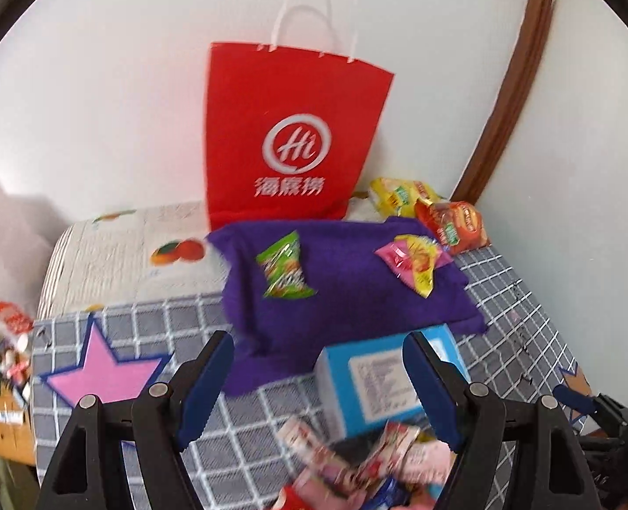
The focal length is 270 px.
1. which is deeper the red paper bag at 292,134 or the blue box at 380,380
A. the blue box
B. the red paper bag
B.
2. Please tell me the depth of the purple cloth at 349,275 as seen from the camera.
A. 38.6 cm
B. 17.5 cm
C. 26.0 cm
A.
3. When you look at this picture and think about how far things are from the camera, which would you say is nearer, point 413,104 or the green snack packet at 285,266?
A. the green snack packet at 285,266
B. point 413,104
A.
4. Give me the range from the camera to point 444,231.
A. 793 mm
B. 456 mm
B.
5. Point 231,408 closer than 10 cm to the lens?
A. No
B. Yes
A.
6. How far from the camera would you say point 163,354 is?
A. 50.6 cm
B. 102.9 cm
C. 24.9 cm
C.
